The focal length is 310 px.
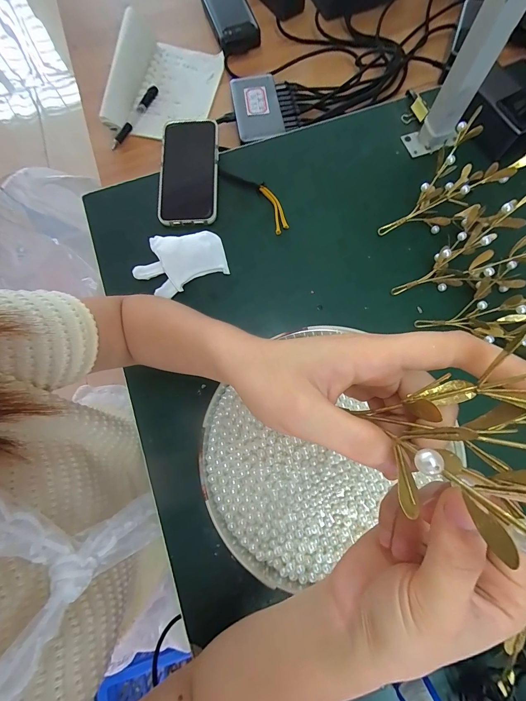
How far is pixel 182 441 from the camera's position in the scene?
0.38 metres

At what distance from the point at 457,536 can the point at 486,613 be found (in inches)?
2.04

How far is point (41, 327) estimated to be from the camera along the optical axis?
238 mm

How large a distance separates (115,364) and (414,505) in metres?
0.31

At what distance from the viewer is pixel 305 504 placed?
1.126 feet

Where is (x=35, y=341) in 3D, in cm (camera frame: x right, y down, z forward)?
(-16.9, -0.7, 23.2)

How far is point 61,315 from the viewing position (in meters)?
0.25

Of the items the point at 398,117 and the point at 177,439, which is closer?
the point at 177,439

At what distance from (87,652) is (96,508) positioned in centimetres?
10.5

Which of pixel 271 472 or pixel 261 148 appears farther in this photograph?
pixel 261 148

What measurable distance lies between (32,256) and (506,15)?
0.79m

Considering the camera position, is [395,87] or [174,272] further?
[395,87]

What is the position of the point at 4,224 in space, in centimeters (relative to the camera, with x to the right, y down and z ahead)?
(-49.7, -24.3, 60.2)

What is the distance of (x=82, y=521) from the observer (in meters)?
0.28

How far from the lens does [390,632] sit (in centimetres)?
14.2

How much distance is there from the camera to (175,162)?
19.48 inches

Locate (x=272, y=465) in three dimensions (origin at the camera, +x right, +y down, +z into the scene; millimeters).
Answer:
(11, 128, 348)

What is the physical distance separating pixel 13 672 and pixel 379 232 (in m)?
0.52

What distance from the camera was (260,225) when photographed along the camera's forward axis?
436mm

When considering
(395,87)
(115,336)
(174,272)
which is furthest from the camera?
(395,87)

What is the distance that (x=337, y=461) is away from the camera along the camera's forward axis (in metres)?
0.35

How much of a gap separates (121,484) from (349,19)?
844mm

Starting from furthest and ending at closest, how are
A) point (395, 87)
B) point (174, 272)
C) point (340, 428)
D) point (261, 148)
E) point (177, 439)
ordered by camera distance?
point (395, 87) > point (261, 148) > point (174, 272) > point (177, 439) > point (340, 428)
